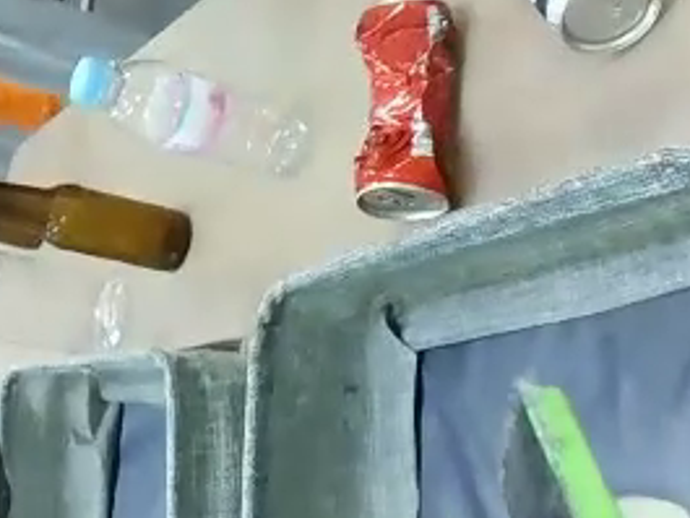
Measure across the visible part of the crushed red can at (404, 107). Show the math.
Actual size: about 4.7 cm
Edge pixels: (372, 107), (455, 108)
Size in the image = sqrt((455 - 372)^2 + (108 - 107)^2) = 83 px
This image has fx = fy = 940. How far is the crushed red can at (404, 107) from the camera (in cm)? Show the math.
Depth = focal length * actual size / size in the image = 940 * 4.7 / 83 = 53.2 cm
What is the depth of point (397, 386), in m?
0.491
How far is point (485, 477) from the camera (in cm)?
42.6
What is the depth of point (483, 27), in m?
0.526
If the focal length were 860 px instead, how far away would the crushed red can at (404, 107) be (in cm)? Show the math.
Depth = focal length * actual size / size in the image = 860 * 4.7 / 83 = 48.7 cm
